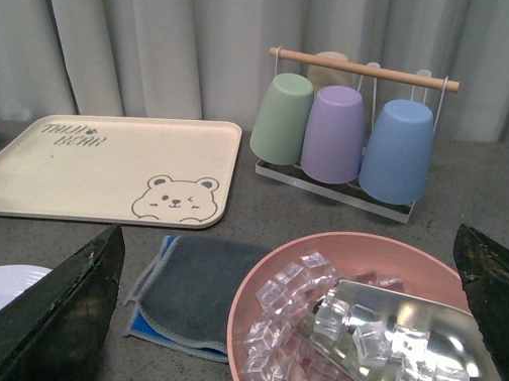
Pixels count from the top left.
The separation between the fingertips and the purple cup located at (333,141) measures three hundred eighty-nine millimetres.
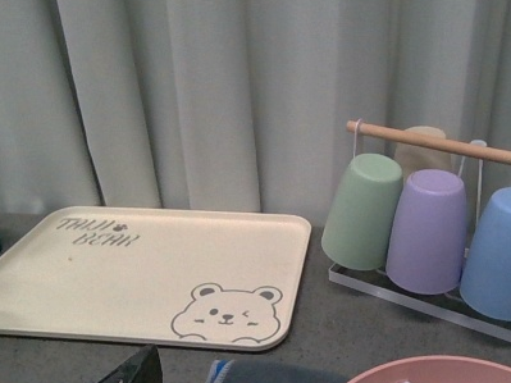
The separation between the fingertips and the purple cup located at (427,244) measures three hundred ninety-one millimetres.
